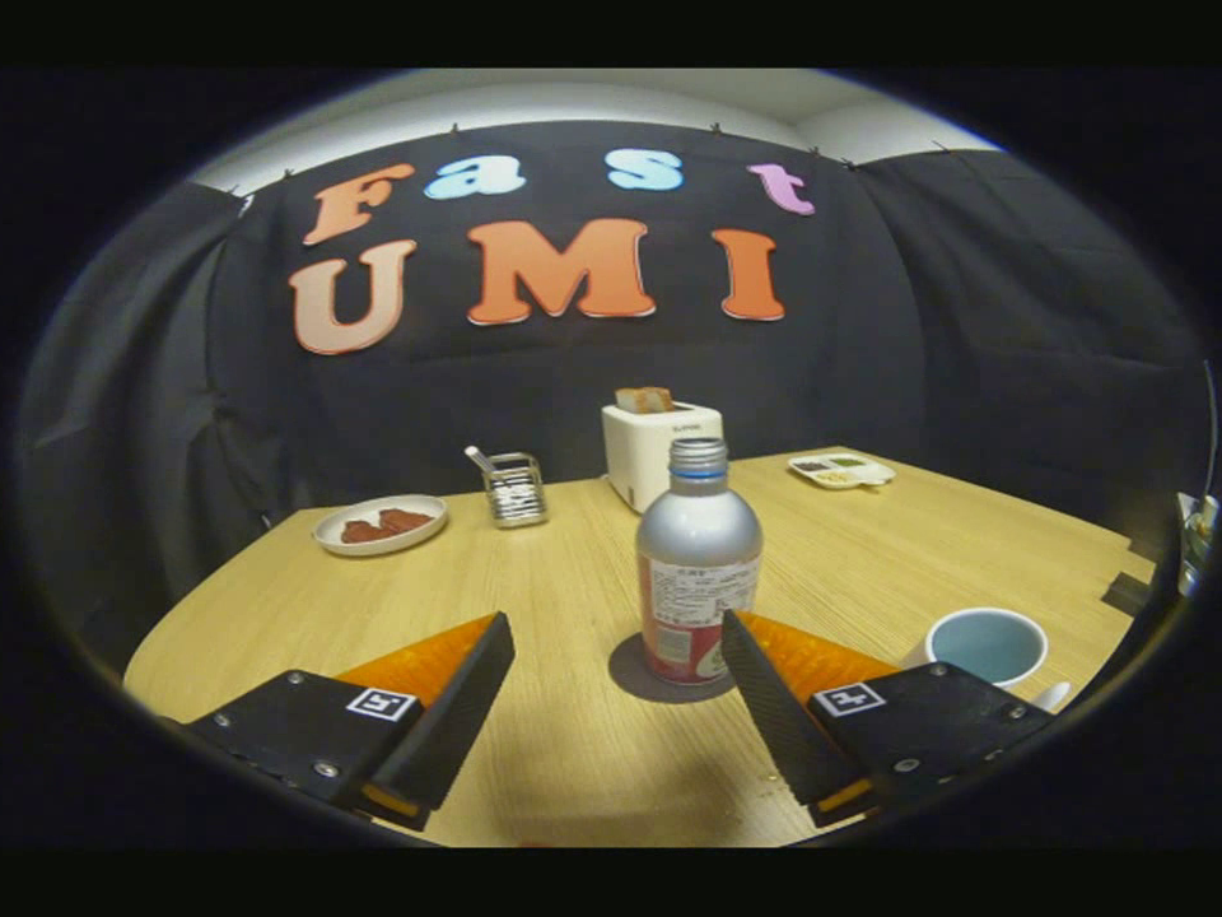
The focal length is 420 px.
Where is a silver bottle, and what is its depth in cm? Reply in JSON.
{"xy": [698, 559], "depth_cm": 19.2}
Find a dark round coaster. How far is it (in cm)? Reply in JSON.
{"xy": [633, 673], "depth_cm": 23.9}
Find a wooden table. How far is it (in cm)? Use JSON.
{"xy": [542, 586], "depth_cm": 36.2}
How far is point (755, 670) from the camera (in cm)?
10.2
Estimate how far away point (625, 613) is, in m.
0.312
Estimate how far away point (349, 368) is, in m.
0.624
